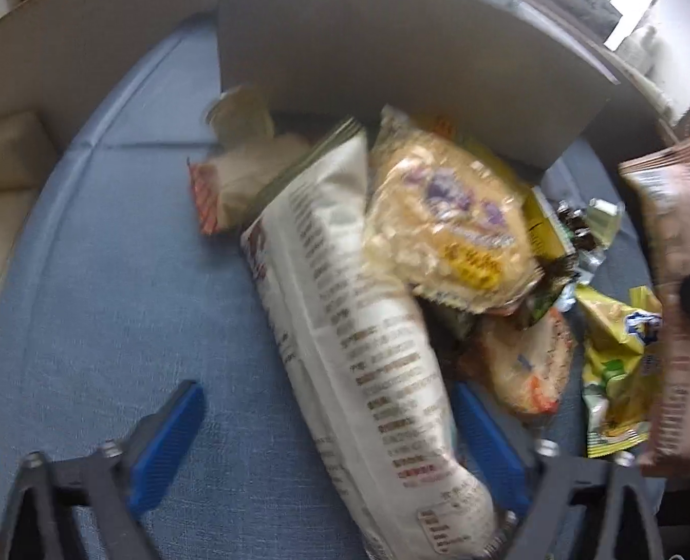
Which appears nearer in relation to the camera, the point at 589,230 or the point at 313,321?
the point at 313,321

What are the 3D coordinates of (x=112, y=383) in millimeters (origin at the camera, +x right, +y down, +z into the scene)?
(-107, 47, 112)

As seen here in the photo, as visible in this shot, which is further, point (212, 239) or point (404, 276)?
point (212, 239)

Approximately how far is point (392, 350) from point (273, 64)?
185 mm

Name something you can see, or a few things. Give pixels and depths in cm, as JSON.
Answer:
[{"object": "round cake pack", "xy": [444, 225], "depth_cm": 10.7}, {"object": "long white snack bag", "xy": [360, 348], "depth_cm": 8.4}, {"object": "blue cushion", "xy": [104, 322], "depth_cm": 12.2}]

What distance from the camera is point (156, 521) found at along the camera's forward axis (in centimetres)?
9.0

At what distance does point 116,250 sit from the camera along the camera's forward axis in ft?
0.451

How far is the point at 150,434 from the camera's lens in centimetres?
6.9

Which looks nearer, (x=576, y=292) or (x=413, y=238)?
(x=413, y=238)

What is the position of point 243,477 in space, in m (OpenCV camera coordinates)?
(-0.042, 0.083, 0.110)

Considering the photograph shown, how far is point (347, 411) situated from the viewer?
0.282ft

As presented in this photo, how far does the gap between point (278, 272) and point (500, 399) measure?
11.6 centimetres

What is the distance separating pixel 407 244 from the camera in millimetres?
98

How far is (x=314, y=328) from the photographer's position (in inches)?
3.76

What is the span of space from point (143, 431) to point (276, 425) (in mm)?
63

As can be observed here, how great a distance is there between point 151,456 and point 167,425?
0.014 m

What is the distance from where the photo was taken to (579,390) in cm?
15.9

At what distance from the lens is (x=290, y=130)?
0.194 meters
